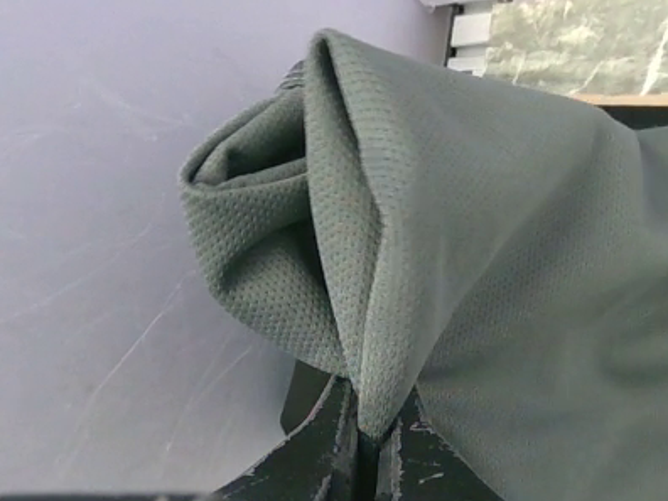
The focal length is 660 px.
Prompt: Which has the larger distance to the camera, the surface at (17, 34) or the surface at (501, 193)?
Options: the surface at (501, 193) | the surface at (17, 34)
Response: the surface at (17, 34)

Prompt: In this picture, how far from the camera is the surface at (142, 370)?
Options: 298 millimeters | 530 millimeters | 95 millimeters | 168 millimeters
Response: 298 millimeters

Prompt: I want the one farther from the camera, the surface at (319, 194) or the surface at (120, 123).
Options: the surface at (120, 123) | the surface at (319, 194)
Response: the surface at (120, 123)

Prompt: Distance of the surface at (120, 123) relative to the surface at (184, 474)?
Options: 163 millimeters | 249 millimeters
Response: 163 millimeters

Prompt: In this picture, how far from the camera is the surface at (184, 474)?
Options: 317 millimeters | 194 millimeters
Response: 317 millimeters

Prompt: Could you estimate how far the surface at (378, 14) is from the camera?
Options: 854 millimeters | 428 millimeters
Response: 428 millimeters

